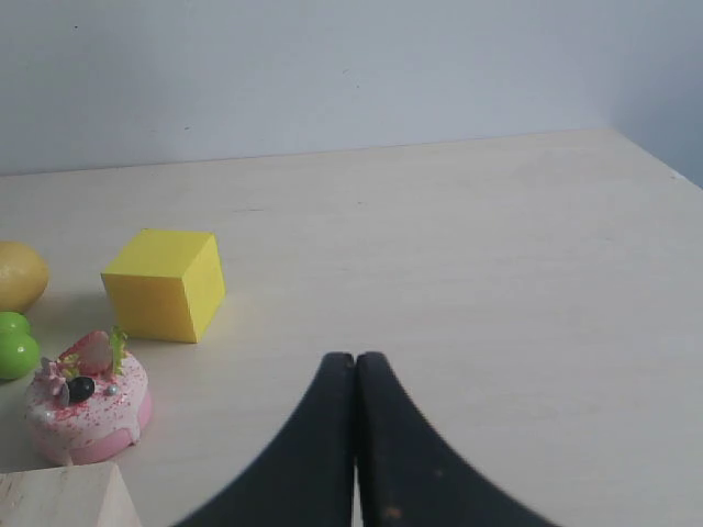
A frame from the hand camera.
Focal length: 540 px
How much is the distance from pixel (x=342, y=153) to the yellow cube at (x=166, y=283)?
approximately 36.6 centimeters
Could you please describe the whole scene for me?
A pale wood-look table stands against a light bluish-grey wall, with most of its surface empty. On the left are a yellow cube, a small pink decorated cake that may be a toy, some round green shapes, a rounded yellowish-brown object and part of a pale block. Dark gripper jaws reach in from the bottom of the picture.
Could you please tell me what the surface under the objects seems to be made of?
It seems to be made of pale wood or a wood-look laminate.
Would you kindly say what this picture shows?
The picture shows a robot gripper's view of a mostly bare table with a yellow cube, a small pink cake and a few other objects gathered on the left.
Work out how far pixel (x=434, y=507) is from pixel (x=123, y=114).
approximately 65.6 centimeters
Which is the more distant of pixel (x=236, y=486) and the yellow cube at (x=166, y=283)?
the yellow cube at (x=166, y=283)
